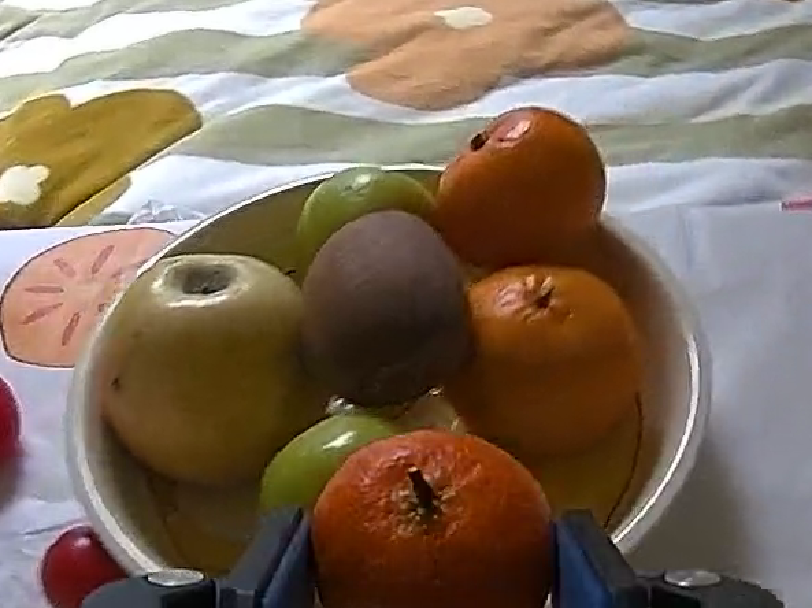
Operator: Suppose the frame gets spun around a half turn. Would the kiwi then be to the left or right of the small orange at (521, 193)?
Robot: Right
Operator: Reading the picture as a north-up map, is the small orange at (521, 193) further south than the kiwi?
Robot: No
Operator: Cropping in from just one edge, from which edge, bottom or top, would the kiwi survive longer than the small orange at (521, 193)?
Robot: Top
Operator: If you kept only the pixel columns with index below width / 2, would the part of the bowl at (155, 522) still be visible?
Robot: Yes
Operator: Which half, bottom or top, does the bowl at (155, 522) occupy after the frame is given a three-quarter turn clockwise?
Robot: Bottom
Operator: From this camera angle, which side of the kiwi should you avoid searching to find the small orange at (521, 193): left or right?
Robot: Left
